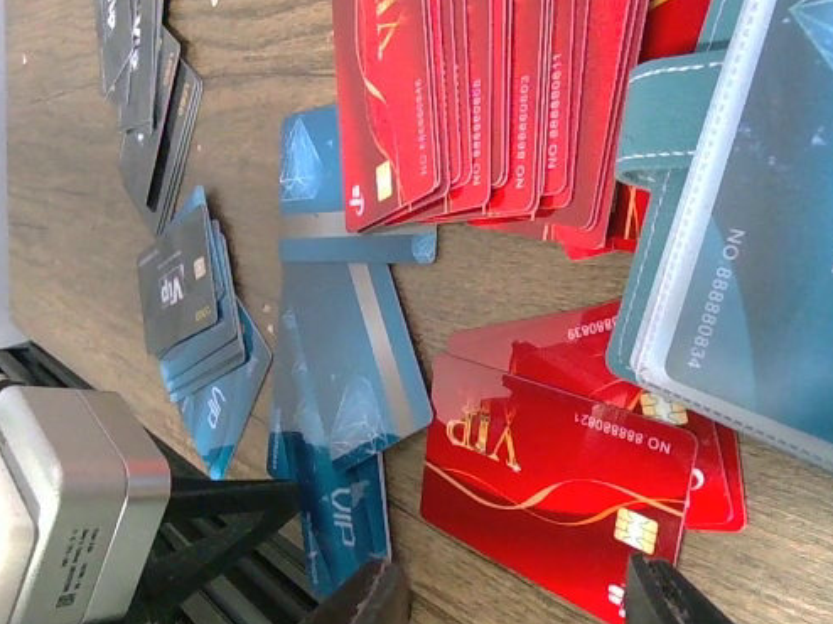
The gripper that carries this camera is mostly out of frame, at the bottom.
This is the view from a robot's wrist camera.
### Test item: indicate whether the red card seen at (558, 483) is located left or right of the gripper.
right

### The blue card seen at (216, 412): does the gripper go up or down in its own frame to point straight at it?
down

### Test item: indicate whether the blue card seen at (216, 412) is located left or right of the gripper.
left

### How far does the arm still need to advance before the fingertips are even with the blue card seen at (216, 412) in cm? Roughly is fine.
around 19 cm

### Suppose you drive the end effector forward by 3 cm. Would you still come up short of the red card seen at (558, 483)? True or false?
true

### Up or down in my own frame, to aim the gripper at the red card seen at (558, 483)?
down

